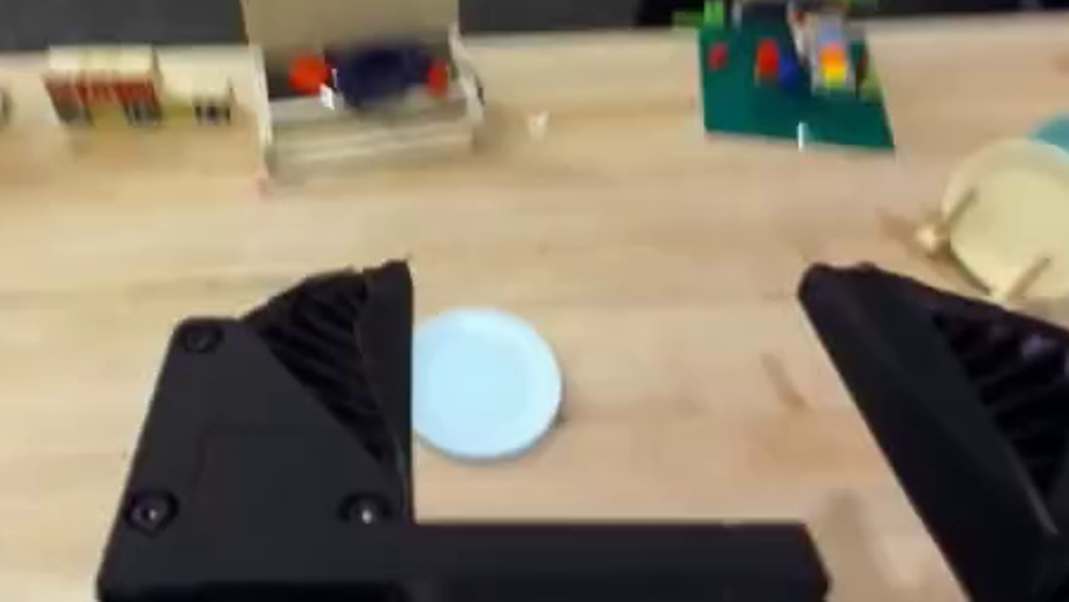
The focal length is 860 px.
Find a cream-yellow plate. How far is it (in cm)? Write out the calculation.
Location: (1032, 235)
Endpoints: (1031, 141), (1031, 299)
Size in the image = 299 - 141 = 158 px
True size: about 11.5 cm
Depth = focal length * true size / size in the image = 860 * 11.5 / 158 = 62.6 cm
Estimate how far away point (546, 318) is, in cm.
63.9
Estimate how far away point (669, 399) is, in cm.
59.8
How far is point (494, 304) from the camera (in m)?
0.65
